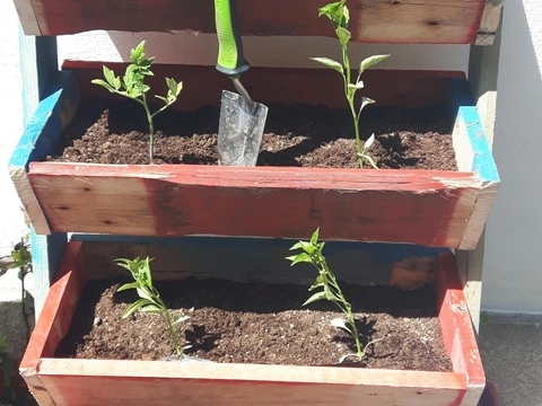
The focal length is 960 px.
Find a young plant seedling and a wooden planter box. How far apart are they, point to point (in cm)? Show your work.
Young plant seedling: at (329, 290), depth ≈ 140.9 cm
Wooden planter box: at (264, 186), depth ≈ 133.1 cm
Offset across the image ≈ 17.8 cm
Depth offset = 140.9 − 133.1 = 7.8 cm
Total distance = √(offset across the image² + depth offset²) = √(17.8² + 7.8²) = 19.4 cm
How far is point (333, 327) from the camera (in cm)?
150.4
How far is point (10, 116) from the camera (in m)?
1.820
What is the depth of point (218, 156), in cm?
147.7
